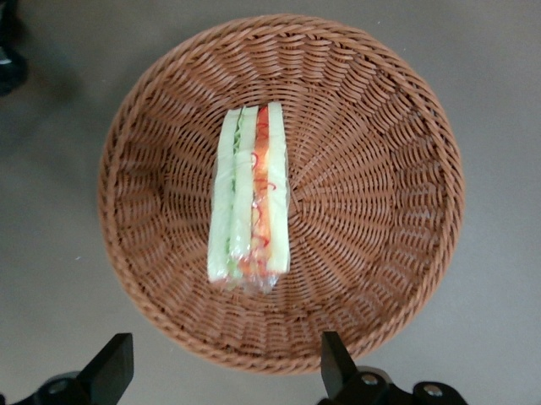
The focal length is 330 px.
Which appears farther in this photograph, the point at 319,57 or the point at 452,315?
the point at 452,315

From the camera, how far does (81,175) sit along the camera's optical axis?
0.31 meters

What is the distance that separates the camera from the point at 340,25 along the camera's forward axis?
0.791 feet

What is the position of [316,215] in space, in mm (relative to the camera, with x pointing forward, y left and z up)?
(300, -40, -8)

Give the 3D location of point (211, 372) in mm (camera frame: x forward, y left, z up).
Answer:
(346, 65, -176)

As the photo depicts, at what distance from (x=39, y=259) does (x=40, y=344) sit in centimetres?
9.3

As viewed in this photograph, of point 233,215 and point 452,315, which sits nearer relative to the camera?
point 233,215

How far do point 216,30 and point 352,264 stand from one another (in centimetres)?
22.9

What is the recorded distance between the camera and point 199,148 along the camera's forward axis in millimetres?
291

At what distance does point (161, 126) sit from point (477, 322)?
0.36 m

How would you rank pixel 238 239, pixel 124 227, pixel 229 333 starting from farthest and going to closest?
pixel 229 333 > pixel 124 227 > pixel 238 239

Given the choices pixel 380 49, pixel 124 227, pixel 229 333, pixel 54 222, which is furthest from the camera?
pixel 54 222

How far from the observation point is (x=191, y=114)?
0.29m

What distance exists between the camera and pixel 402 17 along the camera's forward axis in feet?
0.95

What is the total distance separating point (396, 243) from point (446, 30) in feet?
0.65

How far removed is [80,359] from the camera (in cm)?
34.3

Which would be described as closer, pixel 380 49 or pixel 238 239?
pixel 238 239

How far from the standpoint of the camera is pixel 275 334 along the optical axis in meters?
0.30

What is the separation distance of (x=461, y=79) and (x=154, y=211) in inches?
12.03

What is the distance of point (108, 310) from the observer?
1.096ft

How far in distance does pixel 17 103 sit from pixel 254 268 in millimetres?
281

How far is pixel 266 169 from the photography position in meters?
0.23

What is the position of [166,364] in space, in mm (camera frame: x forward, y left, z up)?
(344, 113, -167)
